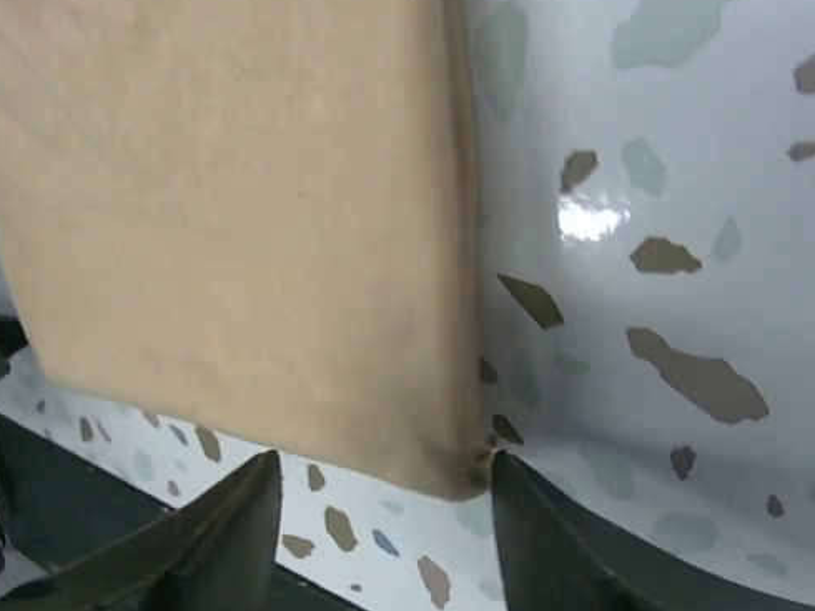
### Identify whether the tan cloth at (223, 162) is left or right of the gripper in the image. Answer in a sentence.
In this image, the tan cloth at (223, 162) sits on the gripper's left.

